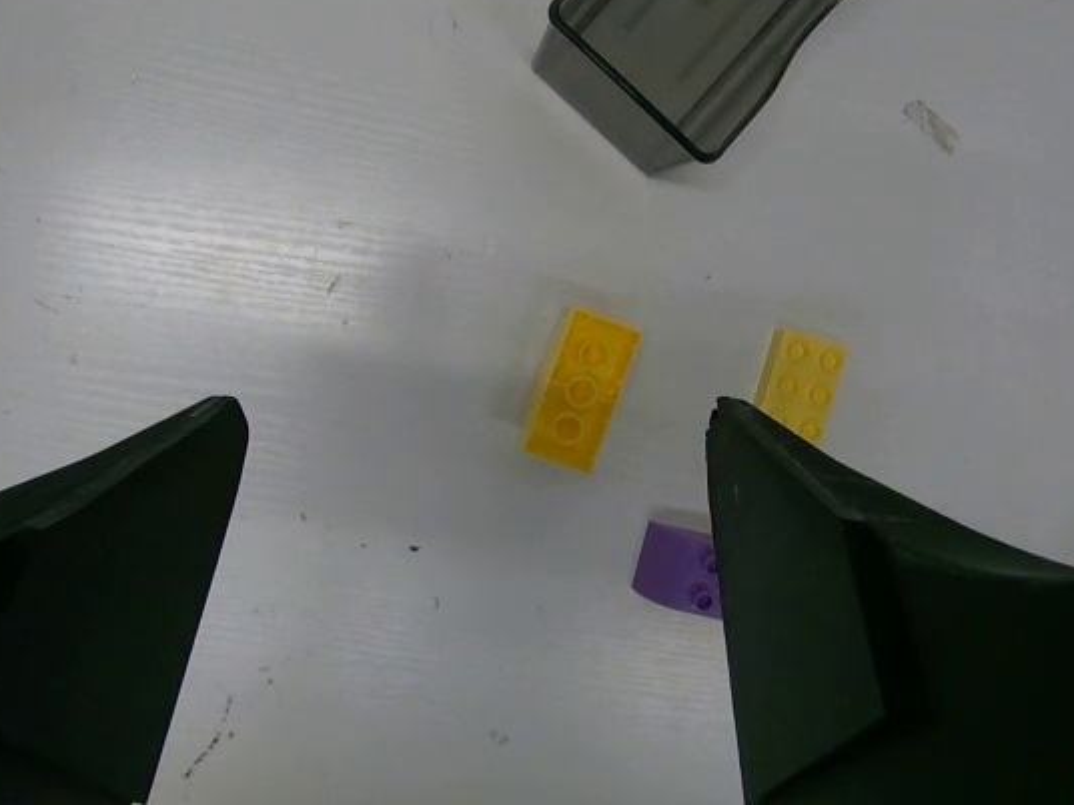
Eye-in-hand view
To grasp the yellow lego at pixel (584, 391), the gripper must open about 3 centimetres.
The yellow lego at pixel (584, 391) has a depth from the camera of 32 centimetres.
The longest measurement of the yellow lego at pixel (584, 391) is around 6 centimetres.
